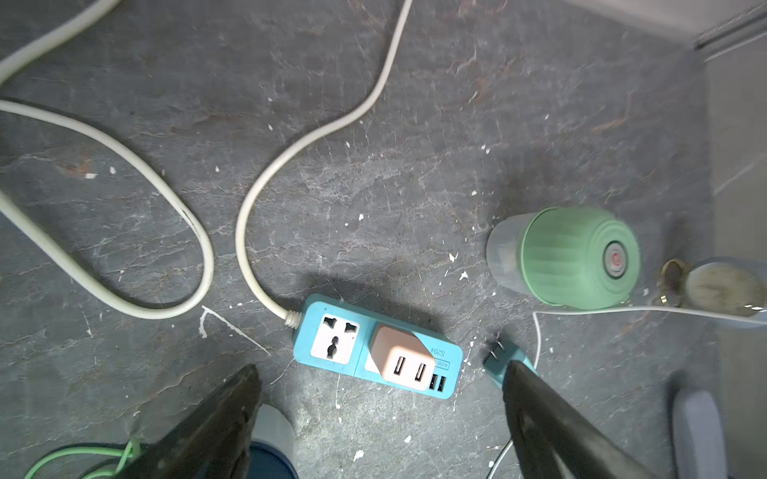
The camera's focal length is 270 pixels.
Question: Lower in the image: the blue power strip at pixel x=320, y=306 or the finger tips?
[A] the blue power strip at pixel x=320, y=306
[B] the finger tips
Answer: B

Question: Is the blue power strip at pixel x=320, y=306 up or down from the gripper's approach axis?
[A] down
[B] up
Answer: A

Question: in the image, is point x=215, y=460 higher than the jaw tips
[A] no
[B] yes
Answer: A

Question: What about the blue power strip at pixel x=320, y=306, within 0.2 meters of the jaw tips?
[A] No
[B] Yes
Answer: B

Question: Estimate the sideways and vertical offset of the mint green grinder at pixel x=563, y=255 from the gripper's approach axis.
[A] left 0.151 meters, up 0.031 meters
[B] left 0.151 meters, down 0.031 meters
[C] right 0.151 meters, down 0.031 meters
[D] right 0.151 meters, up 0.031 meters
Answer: C

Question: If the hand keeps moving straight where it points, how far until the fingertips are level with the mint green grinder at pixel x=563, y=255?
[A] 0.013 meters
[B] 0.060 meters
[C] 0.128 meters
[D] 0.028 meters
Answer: C

